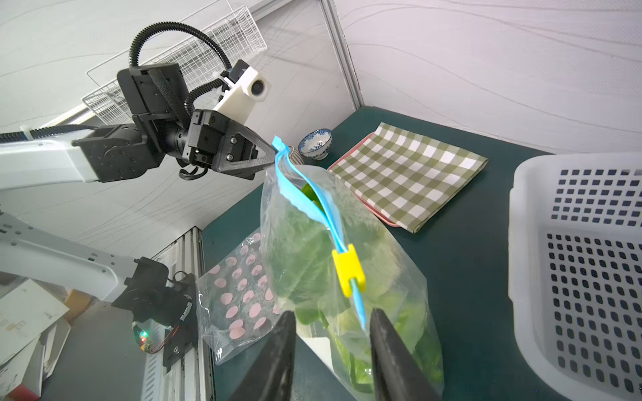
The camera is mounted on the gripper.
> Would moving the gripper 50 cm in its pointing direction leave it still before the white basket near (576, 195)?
No.
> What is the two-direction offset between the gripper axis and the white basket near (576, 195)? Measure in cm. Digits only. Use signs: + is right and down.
33.3, 4.7
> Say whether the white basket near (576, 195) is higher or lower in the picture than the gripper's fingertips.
Higher.
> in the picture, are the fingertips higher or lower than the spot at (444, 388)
Higher.
